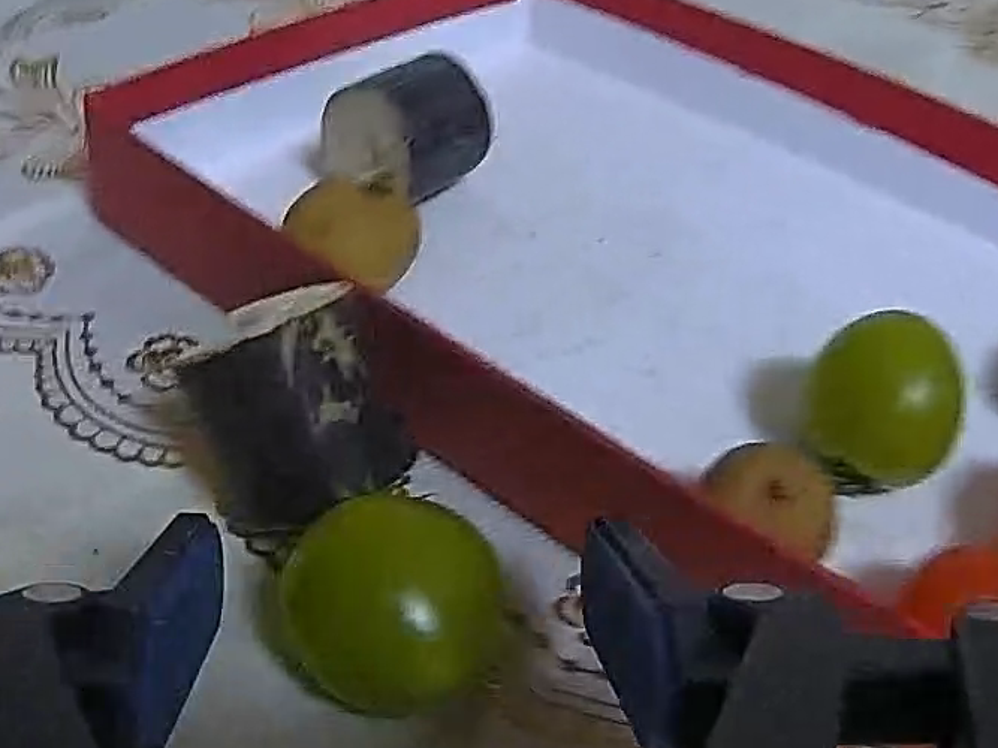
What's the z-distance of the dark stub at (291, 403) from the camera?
18.0 centimetres
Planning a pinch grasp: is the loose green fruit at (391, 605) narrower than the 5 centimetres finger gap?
yes
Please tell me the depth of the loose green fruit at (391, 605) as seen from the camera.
15.7 centimetres
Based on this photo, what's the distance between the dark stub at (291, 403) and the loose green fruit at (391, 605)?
3.9 centimetres
